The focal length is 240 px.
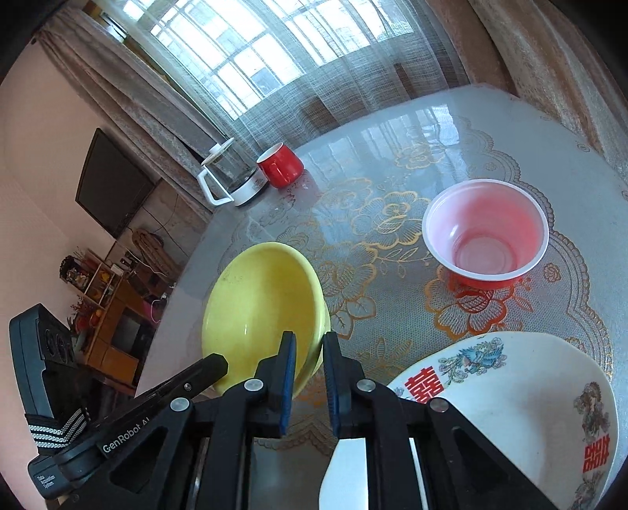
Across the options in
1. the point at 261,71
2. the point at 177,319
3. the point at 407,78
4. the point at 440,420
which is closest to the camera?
the point at 440,420

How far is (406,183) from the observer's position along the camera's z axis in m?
0.318

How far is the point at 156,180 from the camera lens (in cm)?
119.6

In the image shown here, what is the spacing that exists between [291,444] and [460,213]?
27.8cm

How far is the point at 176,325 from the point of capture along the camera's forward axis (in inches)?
18.33

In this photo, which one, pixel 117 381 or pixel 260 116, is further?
pixel 117 381

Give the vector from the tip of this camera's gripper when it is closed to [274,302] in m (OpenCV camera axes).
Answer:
(-0.028, -0.014, 0.061)

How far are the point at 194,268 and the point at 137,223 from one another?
4.875 ft

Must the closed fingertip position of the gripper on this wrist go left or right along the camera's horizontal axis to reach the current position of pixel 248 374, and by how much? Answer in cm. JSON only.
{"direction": "left", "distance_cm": 4.8}

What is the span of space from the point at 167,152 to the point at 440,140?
3.501 ft

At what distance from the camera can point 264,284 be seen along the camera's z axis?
0.632 feet

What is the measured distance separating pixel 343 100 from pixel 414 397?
98.2cm

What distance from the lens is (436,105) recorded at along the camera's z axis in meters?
0.417

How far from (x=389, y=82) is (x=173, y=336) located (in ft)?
3.485

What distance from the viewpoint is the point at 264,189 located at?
0.617m

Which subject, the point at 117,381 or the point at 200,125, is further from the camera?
the point at 117,381

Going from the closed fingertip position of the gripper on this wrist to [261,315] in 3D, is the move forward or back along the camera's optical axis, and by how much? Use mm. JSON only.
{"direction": "forward", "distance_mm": 66}

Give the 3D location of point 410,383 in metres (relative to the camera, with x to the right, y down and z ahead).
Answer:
(0.064, 0.070, 0.132)

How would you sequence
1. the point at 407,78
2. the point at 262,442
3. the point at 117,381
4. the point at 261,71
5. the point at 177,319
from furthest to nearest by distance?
the point at 117,381 > the point at 261,71 > the point at 407,78 > the point at 177,319 > the point at 262,442

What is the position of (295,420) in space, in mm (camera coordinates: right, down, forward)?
(-13, 144, 207)

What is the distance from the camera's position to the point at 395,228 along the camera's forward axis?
28.3cm

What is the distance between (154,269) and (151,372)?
175.9 centimetres

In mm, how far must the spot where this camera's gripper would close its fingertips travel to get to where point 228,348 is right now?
91

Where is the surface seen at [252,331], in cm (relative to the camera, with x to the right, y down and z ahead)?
(-4.7, 4.8, 19.5)

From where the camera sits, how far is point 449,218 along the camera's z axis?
0.199 meters

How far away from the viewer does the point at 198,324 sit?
41.1 centimetres

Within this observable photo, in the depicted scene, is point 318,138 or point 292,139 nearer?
point 318,138
